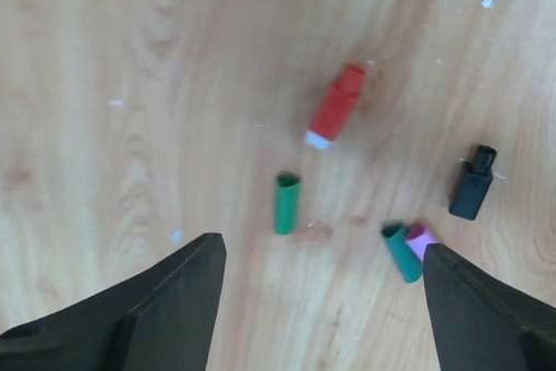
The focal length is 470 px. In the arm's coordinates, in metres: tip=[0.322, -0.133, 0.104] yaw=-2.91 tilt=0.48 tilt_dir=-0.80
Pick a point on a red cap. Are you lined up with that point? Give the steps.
Red cap: pixel (336, 105)
Where the gripper would land: (370, 151)
Offset right in the picture ≈ -0.015 m
Offset up in the picture ≈ 0.024 m
Picture right, in the arm's axes = (cos(yaw), sin(yaw)) = (cos(-2.91), sin(-2.91)) = (-0.973, -0.230)
Picture up, in the arm's axes = (-sin(yaw), cos(yaw)) = (0.230, -0.973)
Move = offset right · picture right + offset up · picture up = -0.015 · (-0.973, -0.230) + 0.024 · (0.230, -0.973) = (0.020, -0.020) m
Goal = tip + move = (0.322, -0.133) + (0.020, -0.020) = (0.342, -0.153) m
Distance to move = √(0.020² + (-0.020)²) = 0.028 m
Lined up (within 0.02 m)? 0.028 ≥ 0.02, so no
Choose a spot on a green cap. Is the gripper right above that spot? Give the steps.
Green cap: pixel (287, 203)
Where the gripper would land: (370, 151)
Offset right in the picture ≈ -0.039 m
Offset up in the picture ≈ -0.030 m
Picture right, in the arm's axes = (cos(yaw), sin(yaw)) = (cos(-2.91), sin(-2.91)) = (-0.973, -0.230)
Picture up, in the arm's axes = (-sin(yaw), cos(yaw)) = (0.230, -0.973)
Move = offset right · picture right + offset up · picture up = -0.039 · (-0.973, -0.230) + (-0.030) · (0.230, -0.973) = (0.031, 0.038) m
Goal = tip + move = (0.322, -0.133) + (0.031, 0.038) = (0.353, -0.095) m
Distance to move = √(0.031² + 0.038²) = 0.049 m
Lined up (within 0.02 m)? 0.049 ≥ 0.02, so no
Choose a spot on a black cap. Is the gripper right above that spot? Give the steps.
Black cap: pixel (472, 183)
Where the gripper would land: (370, 151)
Offset right in the picture ≈ 0.047 m
Offset up in the picture ≈ -0.006 m
Picture right, in the arm's axes = (cos(yaw), sin(yaw)) = (cos(-2.91), sin(-2.91)) = (-0.973, -0.230)
Picture up, in the arm's axes = (-sin(yaw), cos(yaw)) = (0.230, -0.973)
Move = offset right · picture right + offset up · picture up = 0.047 · (-0.973, -0.230) + (-0.006) · (0.230, -0.973) = (-0.047, -0.005) m
Goal = tip + move = (0.322, -0.133) + (-0.047, -0.005) = (0.275, -0.138) m
Distance to move = √((-0.047)² + (-0.005)²) = 0.047 m
Lined up (within 0.02 m)? 0.047 ≥ 0.02, so no
